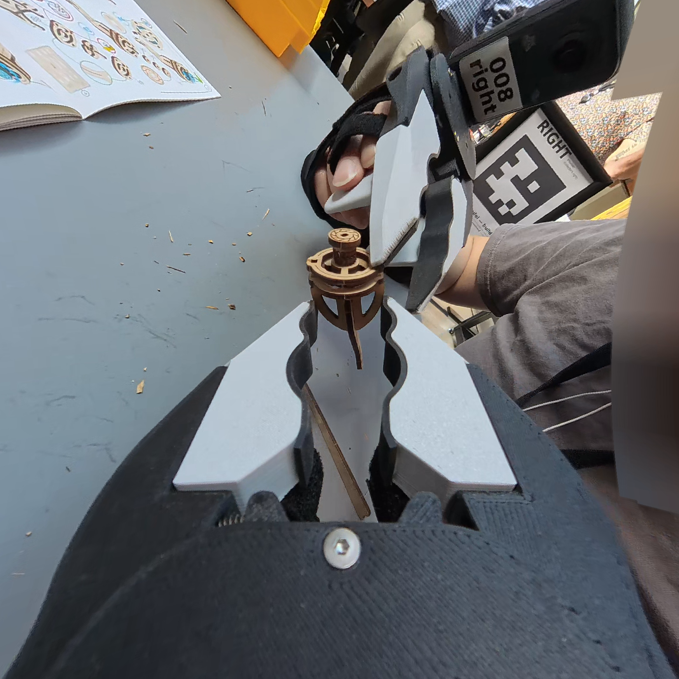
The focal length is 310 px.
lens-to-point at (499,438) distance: 71 millimeters
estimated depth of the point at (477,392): 83 millimeters
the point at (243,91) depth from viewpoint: 321 millimeters
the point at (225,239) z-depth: 214 millimeters
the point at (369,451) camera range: 225 millimeters
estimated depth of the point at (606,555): 52 millimeters
